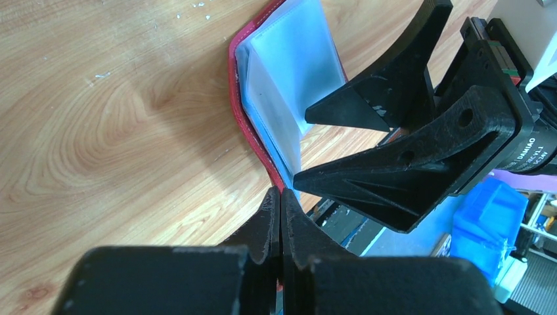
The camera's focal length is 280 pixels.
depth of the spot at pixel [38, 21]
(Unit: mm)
123 mm

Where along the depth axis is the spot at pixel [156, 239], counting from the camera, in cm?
19.3 cm

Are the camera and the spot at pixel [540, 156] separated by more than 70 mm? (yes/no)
Yes

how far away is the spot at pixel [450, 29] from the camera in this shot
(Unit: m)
0.383 m

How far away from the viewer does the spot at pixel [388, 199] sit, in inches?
6.6 in

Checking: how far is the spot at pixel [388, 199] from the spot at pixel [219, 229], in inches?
5.2 in

